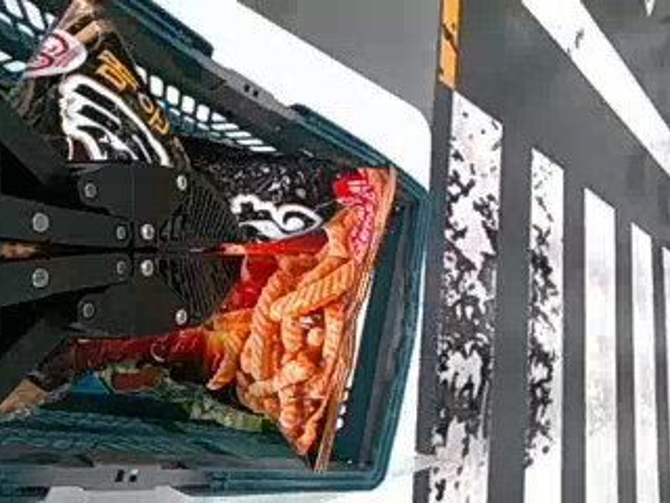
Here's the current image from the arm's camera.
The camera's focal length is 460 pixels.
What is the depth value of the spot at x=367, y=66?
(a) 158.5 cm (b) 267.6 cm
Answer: a
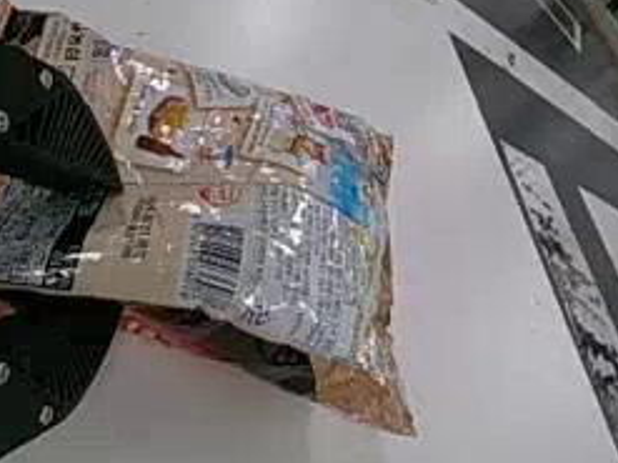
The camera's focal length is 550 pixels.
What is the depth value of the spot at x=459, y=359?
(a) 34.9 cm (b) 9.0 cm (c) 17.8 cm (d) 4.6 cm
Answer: a
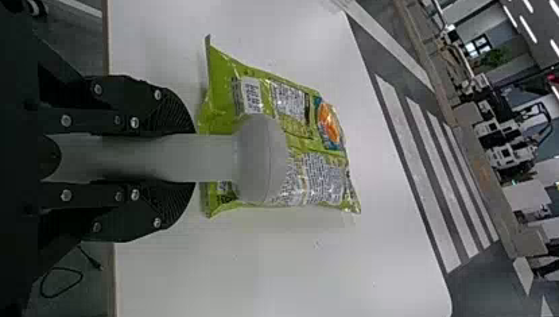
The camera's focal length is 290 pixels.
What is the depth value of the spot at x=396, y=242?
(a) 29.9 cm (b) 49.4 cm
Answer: b
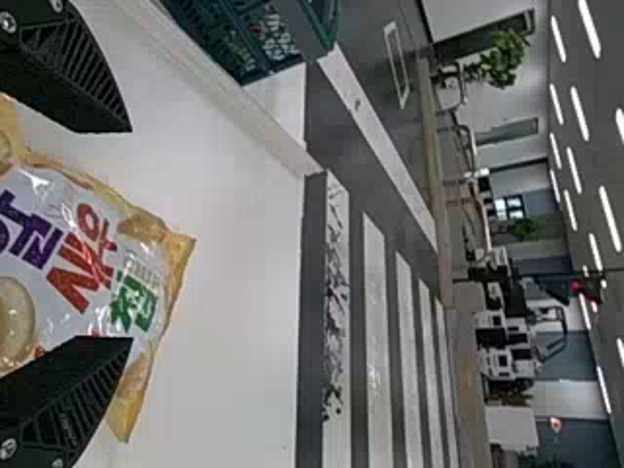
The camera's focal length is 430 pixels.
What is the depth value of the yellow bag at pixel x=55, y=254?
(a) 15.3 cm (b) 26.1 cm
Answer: b
